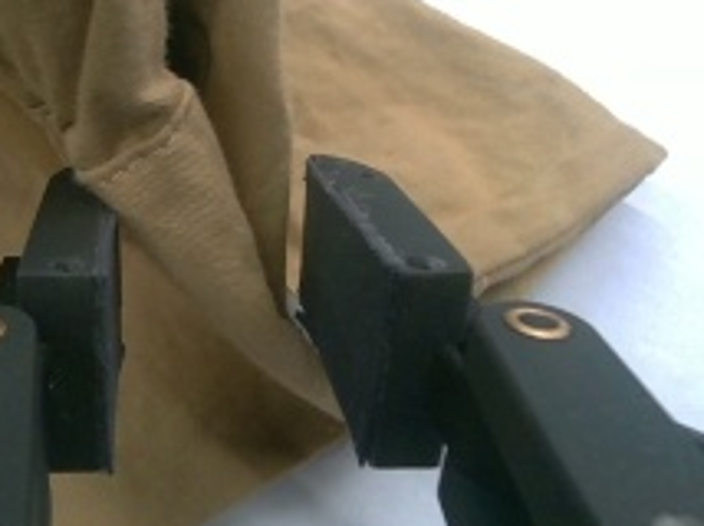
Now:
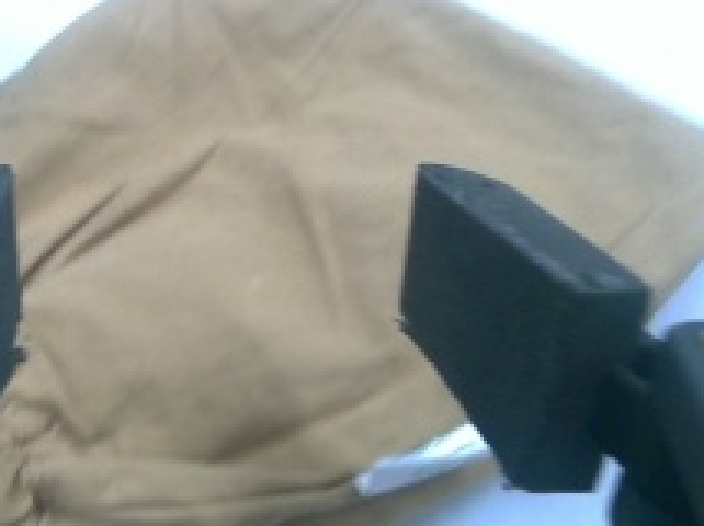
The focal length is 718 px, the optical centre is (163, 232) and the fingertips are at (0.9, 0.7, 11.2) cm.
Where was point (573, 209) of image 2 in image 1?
[475, 163]
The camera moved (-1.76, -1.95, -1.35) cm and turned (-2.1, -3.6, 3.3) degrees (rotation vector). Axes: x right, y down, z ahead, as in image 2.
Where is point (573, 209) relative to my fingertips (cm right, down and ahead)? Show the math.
Match in image 1: (475, 163)
Lens distortion: small
Corrected for the turn = (475, 163) rotated by (2.1, 3.6, -3.3) degrees = (526, 114)
Parallax in y = 114 - 209 = -95 px
Pixels from centre = 114 - 232 = -118 px
Depth = (focal length * move down - pixels from centre * move ahead) / parallax = (718 * (-1.95) - (-118) * (-1.35)) / (-95) = (-1400.1 - 159.3) / (-95) = -1559.4 / (-95) = 16.4 cm
Right of the camera = (x - centre x) * depth / focal length = (573 - 163) * 16.4 / 718 = 9.4 cm
Down from the camera = (y - centre y) * depth / focal length = (209 - 232) * 16.4 / 718 = -0.5 cm
Offset = (right, down, depth) - fingertips = (9.4, -0.5, 16.4) - (0.9, 0.7, 11.2) = (8.5, -1.2, 5.2) cm
Would the fingertips close on that exact spot? no
